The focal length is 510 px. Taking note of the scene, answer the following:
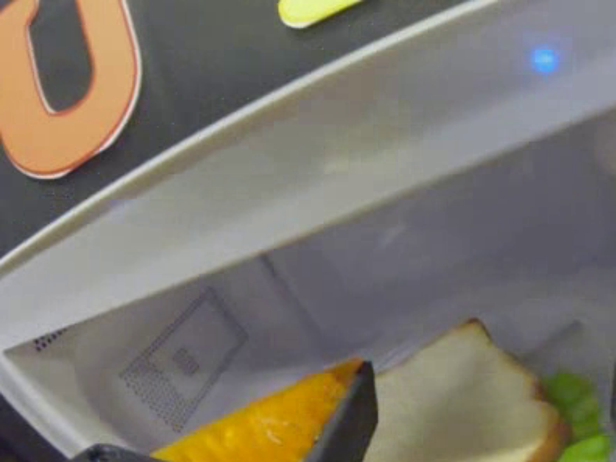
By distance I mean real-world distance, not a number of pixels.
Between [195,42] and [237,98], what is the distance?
9.1cm

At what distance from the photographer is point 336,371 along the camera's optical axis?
0.147 metres

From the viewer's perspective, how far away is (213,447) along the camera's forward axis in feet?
0.349

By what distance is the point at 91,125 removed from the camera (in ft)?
1.910

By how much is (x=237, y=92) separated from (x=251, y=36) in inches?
2.68

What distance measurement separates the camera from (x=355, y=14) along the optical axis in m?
0.467

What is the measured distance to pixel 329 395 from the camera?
0.438ft

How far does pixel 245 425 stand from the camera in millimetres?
117

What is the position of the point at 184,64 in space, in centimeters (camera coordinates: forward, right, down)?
(52.2, -14.9, -19.9)

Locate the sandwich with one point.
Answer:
(465,442)

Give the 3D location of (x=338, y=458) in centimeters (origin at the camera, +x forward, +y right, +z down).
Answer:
(11.4, 0.3, 6.4)

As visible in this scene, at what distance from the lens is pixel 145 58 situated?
53.4 centimetres

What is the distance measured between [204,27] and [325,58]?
0.150m

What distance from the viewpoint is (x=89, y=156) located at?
0.599 meters
